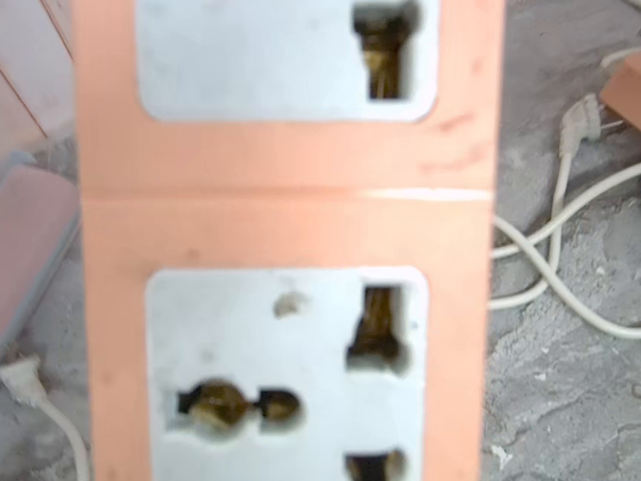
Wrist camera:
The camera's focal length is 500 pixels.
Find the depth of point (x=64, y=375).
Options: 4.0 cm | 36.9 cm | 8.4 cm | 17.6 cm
36.9 cm

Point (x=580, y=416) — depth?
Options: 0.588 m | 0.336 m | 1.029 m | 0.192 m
0.336 m

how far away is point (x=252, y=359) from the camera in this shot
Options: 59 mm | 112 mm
59 mm

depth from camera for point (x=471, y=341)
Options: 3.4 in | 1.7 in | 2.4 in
2.4 in

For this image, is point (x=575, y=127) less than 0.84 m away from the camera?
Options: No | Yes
Yes

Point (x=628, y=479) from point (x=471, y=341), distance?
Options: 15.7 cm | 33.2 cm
33.2 cm

